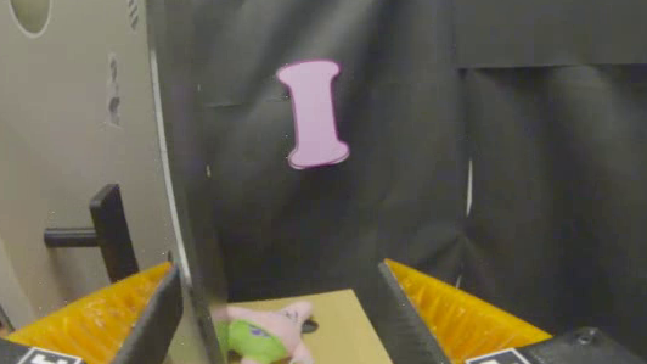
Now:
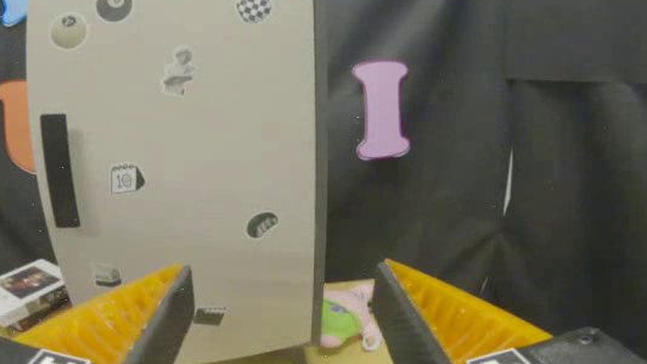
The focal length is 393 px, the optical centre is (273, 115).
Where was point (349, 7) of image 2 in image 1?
[272, 6]
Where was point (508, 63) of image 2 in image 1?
[457, 52]
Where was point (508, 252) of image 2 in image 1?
[476, 257]
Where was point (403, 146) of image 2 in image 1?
[341, 152]
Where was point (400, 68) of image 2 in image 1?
[331, 67]
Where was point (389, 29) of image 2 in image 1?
[318, 26]
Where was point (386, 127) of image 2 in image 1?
[319, 132]
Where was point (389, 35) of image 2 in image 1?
[318, 33]
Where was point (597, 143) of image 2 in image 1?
[560, 137]
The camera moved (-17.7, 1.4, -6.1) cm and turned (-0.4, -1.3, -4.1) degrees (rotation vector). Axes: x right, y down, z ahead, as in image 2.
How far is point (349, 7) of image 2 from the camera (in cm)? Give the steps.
Match in image 1: (272, 6)
Lens distortion: too large to triangulate
Depth by eye ≈ 106.4 cm
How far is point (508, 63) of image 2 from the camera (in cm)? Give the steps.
Match in image 1: (457, 52)
Lens distortion: too large to triangulate
Depth by eye ≈ 103.0 cm
